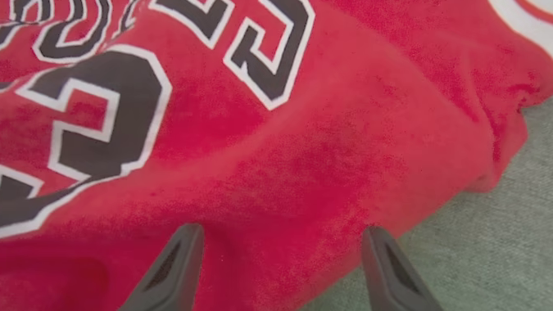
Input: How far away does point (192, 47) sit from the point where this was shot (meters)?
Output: 0.133
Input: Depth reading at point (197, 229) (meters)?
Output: 0.100
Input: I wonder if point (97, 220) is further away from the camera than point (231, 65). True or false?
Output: false
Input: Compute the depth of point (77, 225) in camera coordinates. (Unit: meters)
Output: 0.108
